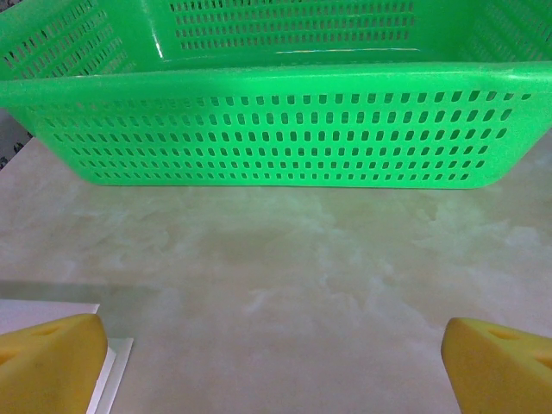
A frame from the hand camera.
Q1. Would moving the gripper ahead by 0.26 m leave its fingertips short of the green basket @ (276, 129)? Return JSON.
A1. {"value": false}

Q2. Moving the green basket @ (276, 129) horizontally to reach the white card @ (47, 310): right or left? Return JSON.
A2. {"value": "left"}

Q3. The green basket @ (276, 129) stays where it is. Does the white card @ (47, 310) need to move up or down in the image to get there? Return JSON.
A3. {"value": "up"}

